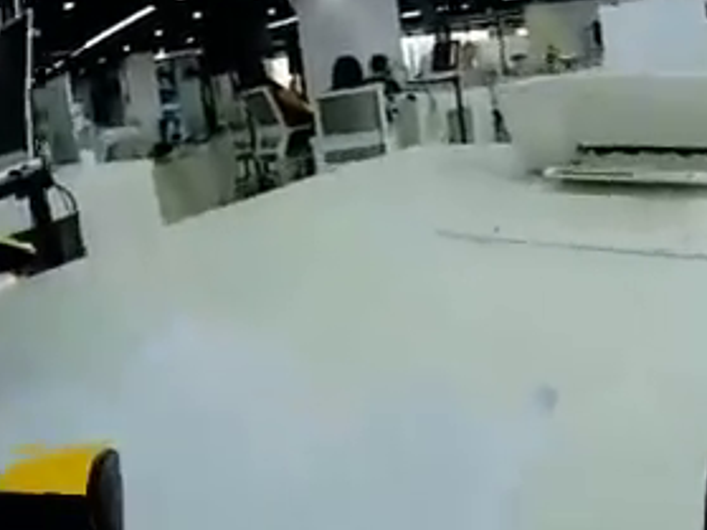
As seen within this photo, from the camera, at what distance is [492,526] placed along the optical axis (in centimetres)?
19.3

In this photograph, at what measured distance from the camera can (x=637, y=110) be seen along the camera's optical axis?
25.18 inches

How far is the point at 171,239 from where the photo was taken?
0.725 m

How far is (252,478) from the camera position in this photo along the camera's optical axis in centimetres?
24.7

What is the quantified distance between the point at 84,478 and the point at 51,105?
413.1cm

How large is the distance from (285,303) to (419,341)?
0.474 feet

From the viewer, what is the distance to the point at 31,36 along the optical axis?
681 mm

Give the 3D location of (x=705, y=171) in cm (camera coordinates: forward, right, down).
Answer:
(59.7, 47.2, -11.9)

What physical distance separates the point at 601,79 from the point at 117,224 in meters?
1.968

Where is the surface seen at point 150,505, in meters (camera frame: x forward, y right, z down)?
(0.232, -0.102, 0.119)

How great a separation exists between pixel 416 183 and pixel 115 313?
51.9 cm

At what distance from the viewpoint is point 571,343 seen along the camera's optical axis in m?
0.312

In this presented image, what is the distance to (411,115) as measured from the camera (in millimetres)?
3559

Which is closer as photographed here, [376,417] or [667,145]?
[376,417]

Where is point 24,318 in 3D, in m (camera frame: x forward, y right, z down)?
(0.501, -0.360, 0.065)

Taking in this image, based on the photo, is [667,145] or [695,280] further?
[667,145]

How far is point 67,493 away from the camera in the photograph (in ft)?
0.256

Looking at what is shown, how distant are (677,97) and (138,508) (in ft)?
2.380

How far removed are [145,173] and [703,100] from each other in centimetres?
209.6

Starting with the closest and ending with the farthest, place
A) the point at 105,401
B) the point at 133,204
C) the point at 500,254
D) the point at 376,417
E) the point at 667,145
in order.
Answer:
1. the point at 376,417
2. the point at 105,401
3. the point at 500,254
4. the point at 667,145
5. the point at 133,204

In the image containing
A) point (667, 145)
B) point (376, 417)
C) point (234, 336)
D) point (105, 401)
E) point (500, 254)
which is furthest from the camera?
point (667, 145)

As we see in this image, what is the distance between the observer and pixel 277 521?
217mm

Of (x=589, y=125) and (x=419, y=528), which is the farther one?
(x=589, y=125)
